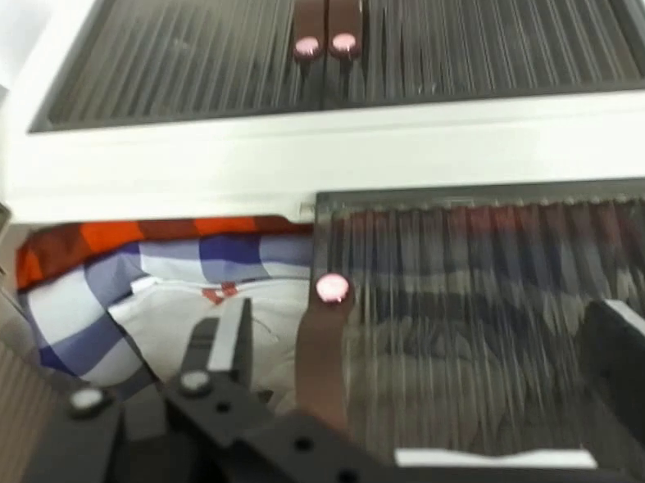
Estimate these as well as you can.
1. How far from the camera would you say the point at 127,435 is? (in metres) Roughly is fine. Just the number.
0.10
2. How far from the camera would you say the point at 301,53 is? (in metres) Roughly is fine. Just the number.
0.39
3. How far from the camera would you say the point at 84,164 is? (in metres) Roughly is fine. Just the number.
0.36
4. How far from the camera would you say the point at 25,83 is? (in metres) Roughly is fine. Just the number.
0.42
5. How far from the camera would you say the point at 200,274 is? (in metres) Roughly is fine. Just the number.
0.40
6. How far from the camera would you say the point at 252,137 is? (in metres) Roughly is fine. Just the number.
0.35
